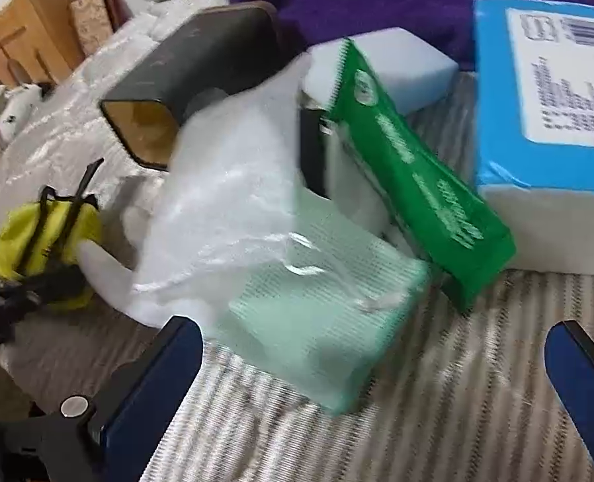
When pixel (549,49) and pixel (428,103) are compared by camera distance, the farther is pixel (428,103).
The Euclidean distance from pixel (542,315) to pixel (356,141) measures 115 mm.
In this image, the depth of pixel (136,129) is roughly 244 mm.
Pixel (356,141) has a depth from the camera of 185 mm.
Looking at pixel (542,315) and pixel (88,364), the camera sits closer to pixel (542,315).
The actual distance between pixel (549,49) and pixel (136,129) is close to 242 mm.
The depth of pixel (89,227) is 241 mm.
